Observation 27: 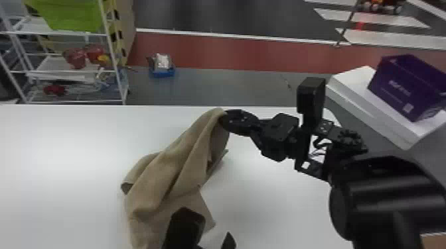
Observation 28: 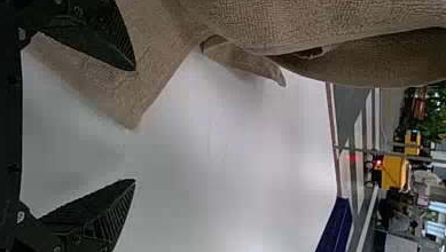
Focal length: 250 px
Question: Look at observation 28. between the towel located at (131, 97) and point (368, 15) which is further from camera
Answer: towel located at (131, 97)

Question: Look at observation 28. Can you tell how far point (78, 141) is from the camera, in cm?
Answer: 17.5

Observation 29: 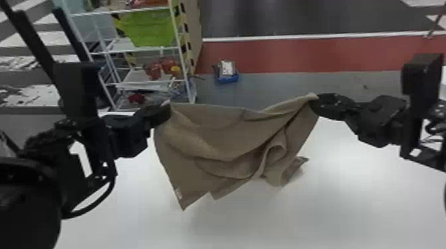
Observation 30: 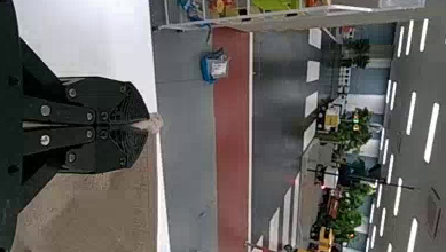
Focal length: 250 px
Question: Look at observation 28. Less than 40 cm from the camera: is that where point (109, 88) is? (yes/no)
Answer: Yes

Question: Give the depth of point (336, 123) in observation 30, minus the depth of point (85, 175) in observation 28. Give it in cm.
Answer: 814.5

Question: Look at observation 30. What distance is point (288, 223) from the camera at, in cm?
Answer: 582.0

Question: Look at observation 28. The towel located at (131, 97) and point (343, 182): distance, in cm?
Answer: 441.9

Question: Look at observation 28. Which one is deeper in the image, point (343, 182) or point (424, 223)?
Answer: point (424, 223)

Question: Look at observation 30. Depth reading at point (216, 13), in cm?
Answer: 146.4

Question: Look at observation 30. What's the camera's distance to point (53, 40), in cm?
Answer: 36.8

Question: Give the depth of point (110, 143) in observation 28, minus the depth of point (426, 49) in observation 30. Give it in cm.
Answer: -613.4

